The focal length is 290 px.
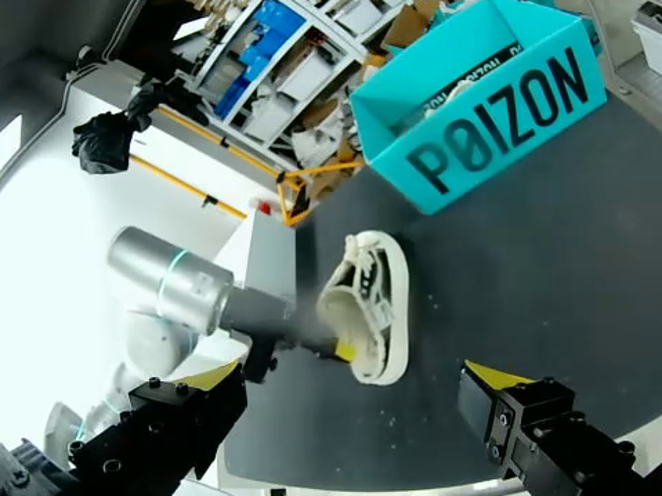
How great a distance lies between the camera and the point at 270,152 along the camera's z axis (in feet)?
8.473

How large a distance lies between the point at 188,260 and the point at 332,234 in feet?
1.293

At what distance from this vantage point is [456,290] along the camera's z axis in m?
0.377

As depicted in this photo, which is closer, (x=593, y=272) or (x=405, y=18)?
(x=593, y=272)

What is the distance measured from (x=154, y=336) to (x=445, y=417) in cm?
39.5

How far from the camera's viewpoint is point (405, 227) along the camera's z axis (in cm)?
51.0

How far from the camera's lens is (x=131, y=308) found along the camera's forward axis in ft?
1.064

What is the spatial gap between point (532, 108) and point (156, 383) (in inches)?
18.46

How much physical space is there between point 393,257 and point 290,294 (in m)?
0.319

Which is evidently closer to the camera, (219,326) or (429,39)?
(219,326)

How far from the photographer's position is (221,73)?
2.336m

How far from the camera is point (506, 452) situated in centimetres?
5.7

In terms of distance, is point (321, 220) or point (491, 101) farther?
point (321, 220)

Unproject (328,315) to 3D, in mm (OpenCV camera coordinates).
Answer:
(-5, 100, 424)

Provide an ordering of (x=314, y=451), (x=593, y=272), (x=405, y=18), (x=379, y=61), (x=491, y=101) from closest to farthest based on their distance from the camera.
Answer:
1. (x=593, y=272)
2. (x=491, y=101)
3. (x=314, y=451)
4. (x=405, y=18)
5. (x=379, y=61)

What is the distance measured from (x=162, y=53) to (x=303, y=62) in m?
1.653

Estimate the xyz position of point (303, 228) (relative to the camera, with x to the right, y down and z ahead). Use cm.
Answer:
(-7.8, -5.5, 82.1)

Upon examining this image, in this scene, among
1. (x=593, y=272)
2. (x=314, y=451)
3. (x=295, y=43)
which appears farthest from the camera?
(x=295, y=43)

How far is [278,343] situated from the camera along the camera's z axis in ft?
1.199

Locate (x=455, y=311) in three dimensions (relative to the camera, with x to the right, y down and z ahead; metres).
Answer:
(0.168, 0.085, 0.365)

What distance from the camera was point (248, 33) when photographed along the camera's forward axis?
6.392 feet

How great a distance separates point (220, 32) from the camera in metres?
1.679

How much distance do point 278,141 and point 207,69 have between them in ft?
3.506
